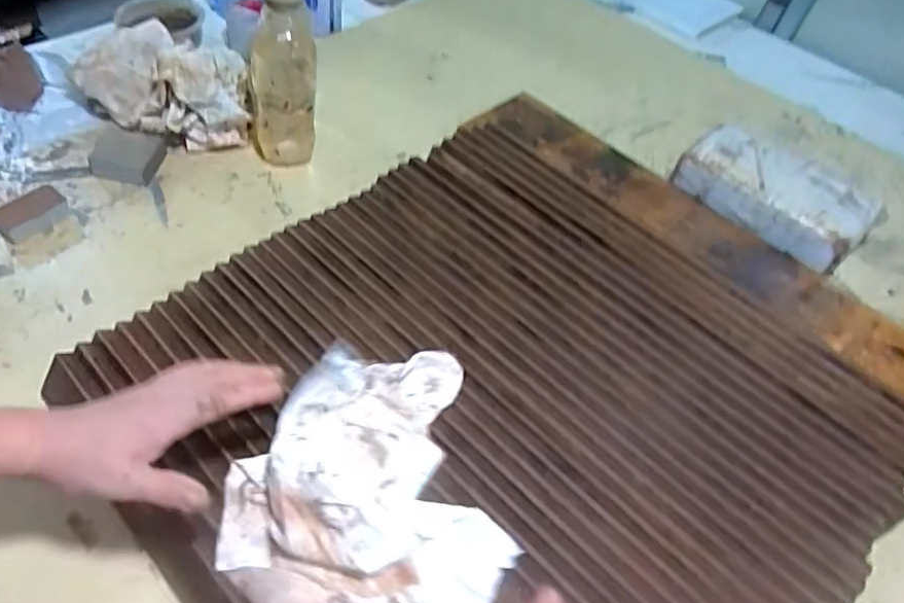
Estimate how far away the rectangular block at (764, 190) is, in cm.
73.2
